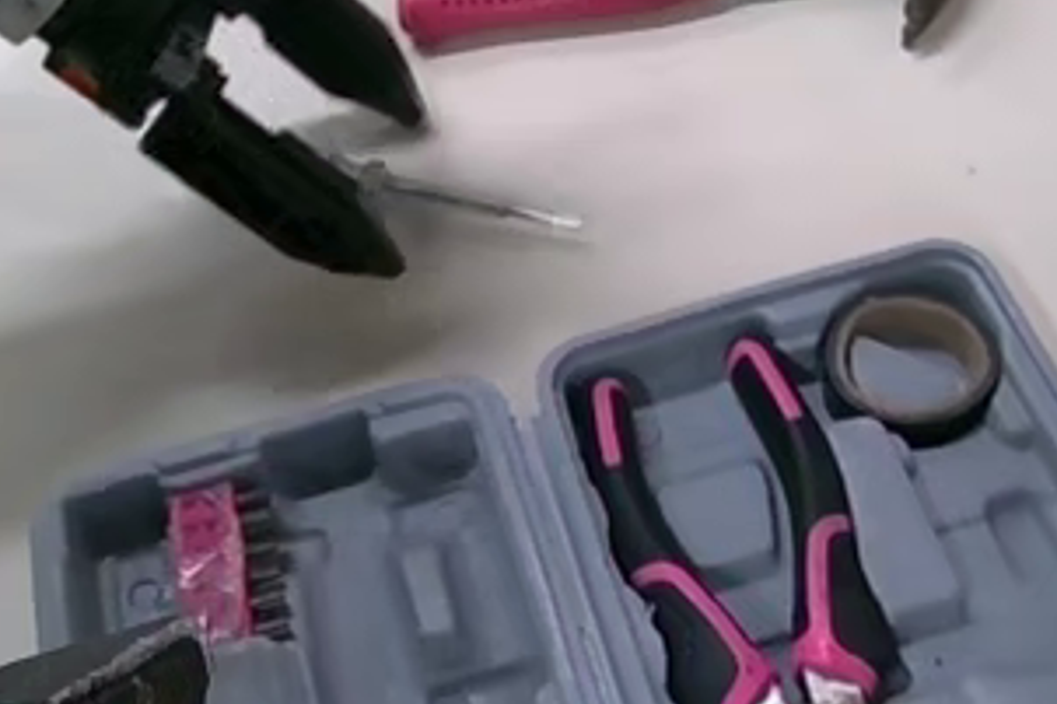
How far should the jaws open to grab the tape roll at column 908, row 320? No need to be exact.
4 cm
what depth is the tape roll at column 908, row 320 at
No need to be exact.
35 cm
